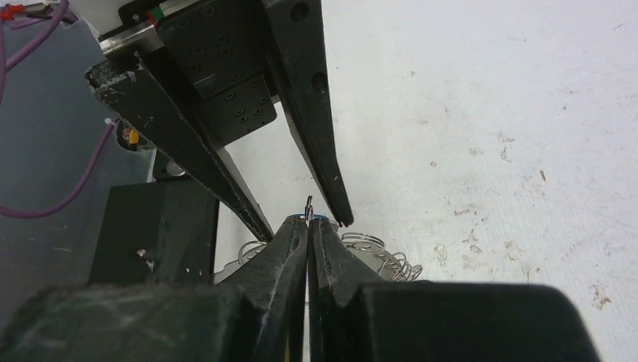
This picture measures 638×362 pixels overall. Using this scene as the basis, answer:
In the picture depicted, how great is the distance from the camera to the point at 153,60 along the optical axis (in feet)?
0.453

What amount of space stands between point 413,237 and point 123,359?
342 millimetres

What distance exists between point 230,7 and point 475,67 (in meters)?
0.400

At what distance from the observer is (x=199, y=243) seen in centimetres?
37.4

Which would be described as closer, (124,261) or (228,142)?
(228,142)

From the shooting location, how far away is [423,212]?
1.190 ft

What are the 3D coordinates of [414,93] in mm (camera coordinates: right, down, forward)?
(118, -108, 440)

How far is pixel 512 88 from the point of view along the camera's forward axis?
0.426 m

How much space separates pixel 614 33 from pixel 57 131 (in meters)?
0.748

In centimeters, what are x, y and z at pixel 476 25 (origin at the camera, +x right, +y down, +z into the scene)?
(21.7, -21.3, 48.6)

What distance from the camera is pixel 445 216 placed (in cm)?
35.7

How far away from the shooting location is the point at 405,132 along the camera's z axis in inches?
16.27

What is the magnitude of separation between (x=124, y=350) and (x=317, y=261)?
74 mm

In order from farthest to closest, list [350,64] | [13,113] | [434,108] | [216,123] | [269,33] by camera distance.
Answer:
[13,113] → [350,64] → [434,108] → [216,123] → [269,33]

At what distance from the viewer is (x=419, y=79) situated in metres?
0.450

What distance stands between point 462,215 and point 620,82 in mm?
259

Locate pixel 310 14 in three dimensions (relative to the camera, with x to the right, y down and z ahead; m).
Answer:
(-0.003, -0.063, 0.134)

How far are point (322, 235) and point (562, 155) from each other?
36.5 cm

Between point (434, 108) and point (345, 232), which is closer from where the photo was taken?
point (345, 232)

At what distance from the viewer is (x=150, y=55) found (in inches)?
5.39

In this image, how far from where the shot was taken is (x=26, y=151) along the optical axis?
1.549 feet

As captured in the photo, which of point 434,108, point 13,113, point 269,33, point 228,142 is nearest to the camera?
point 269,33
